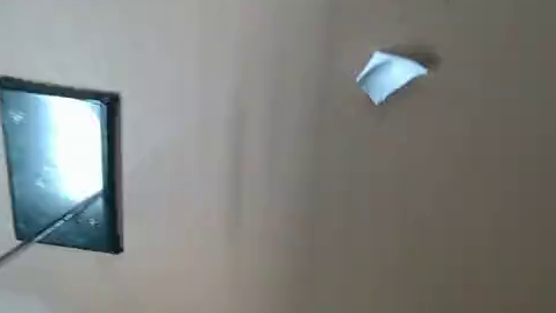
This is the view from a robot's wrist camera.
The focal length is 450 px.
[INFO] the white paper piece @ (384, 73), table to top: 17 mm
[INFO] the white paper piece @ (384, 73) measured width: 59 mm
